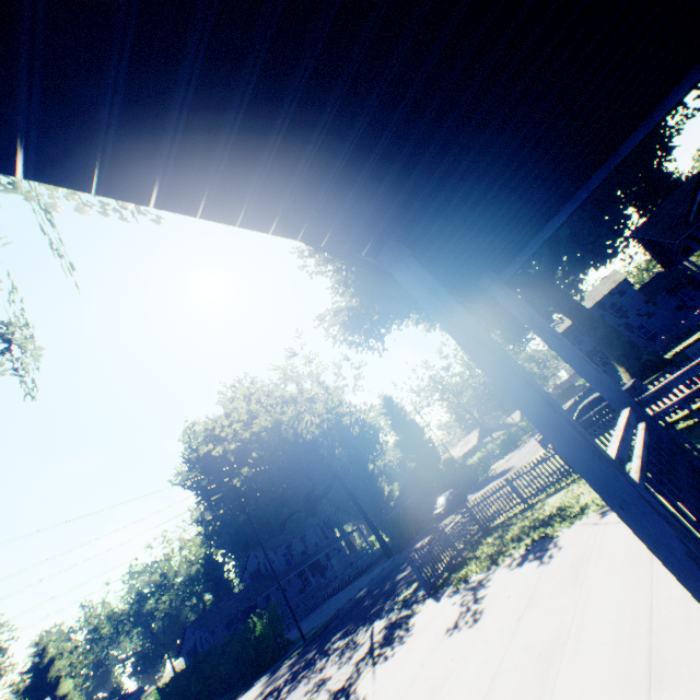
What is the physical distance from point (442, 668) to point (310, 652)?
14440 millimetres

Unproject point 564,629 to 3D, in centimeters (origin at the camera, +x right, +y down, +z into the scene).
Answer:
(323, 419, 525)

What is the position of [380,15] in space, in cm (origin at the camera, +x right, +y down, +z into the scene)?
(15, -168, 176)

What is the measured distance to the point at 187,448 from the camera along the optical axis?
70.2 meters

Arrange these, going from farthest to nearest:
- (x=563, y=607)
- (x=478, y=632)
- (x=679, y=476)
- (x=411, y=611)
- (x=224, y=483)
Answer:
(x=224, y=483), (x=411, y=611), (x=478, y=632), (x=563, y=607), (x=679, y=476)

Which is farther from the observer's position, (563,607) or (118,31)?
(563,607)

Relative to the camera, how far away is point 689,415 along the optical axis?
34.6 ft

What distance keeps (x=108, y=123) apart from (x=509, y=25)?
95.2 inches

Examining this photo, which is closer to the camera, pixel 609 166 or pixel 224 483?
pixel 609 166

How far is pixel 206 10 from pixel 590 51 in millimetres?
3069

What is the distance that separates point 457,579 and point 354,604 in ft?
45.7

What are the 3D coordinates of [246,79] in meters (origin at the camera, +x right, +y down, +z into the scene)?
(-0.48, -1.27, 1.64)

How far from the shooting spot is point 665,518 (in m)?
2.12

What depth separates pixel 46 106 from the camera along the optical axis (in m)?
1.34

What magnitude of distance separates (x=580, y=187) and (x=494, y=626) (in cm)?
788

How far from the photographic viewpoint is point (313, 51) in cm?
171

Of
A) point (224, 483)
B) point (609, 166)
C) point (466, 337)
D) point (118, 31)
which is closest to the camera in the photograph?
point (118, 31)

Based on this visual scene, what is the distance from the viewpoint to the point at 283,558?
4562 centimetres

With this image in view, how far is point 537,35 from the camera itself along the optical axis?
2400 millimetres

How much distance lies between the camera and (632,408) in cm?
411

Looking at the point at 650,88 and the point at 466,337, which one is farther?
the point at 650,88

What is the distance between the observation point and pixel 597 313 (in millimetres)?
40625

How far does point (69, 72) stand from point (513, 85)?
9.17ft
